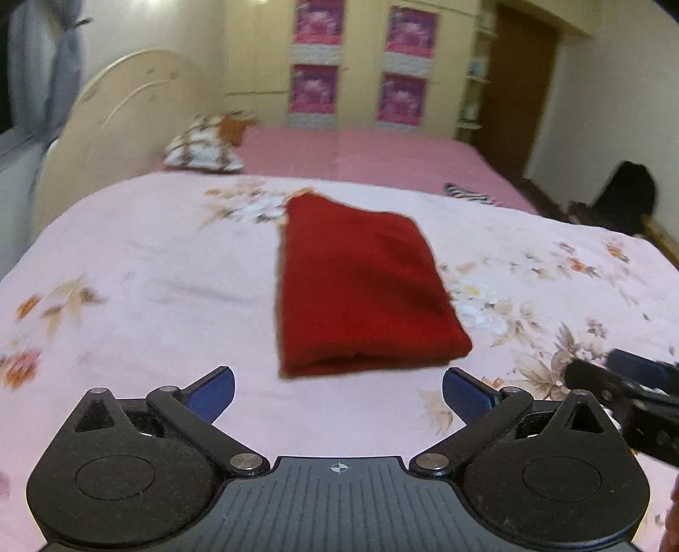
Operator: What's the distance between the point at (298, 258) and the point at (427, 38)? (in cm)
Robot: I get 263.2 cm.
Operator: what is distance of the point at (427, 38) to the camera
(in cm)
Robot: It's about 188.5 cm away.
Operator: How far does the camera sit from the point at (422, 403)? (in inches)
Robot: Approximately 12.2 in.
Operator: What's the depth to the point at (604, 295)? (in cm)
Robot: Roughly 49.6 cm.
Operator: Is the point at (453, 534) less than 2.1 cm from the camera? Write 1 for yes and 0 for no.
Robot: 0
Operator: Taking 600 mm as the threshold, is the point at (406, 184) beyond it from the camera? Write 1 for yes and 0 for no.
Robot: 1
